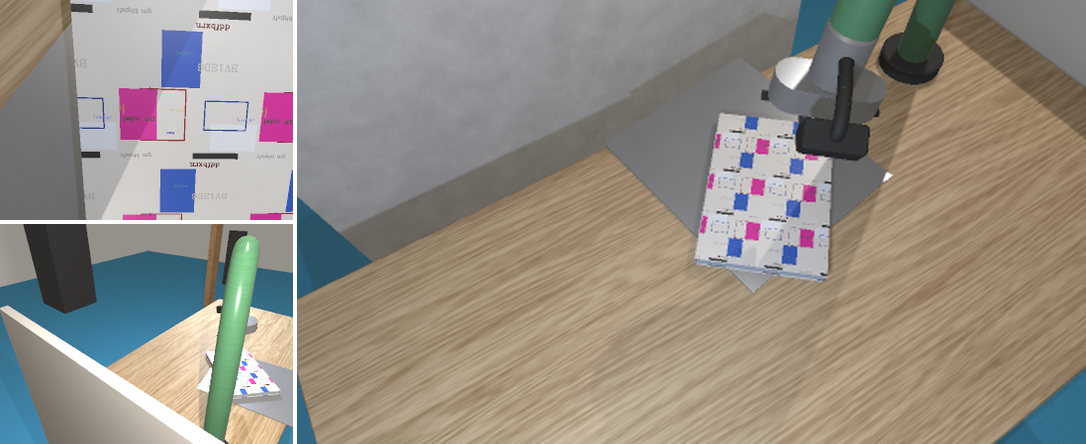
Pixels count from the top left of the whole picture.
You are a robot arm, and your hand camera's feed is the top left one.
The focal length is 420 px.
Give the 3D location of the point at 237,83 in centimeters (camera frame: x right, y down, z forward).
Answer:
(4.1, -1.2, 18.4)

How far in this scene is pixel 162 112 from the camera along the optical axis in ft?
0.62

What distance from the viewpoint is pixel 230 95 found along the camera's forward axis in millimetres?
186

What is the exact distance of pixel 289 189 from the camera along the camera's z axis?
7.90 inches

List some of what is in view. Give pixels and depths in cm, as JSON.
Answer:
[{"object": "book", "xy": [246, 82], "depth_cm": 18.4}]

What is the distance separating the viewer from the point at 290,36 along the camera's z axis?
0.578 ft

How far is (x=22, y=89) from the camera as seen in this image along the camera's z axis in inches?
8.11

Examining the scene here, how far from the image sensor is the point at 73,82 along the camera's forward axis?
20.4 cm

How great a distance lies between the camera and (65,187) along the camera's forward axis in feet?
0.73

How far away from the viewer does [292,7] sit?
172 millimetres
